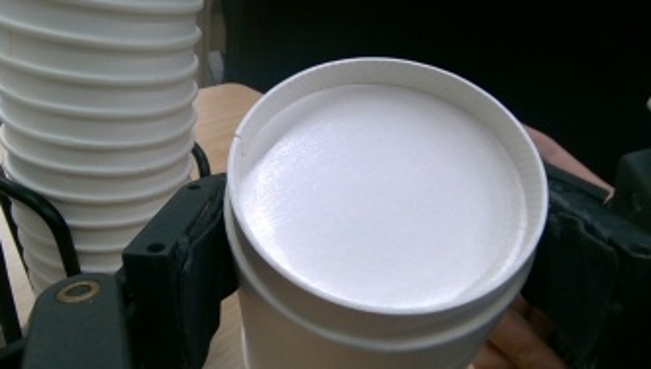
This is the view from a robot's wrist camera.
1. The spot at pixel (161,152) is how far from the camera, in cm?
20.0 cm
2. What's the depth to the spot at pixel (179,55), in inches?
7.5 in
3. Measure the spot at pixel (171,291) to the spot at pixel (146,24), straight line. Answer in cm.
13.3 cm
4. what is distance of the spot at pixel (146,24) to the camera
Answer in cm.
17.0 cm
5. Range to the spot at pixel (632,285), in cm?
7.1 cm
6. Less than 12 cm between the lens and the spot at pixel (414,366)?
yes
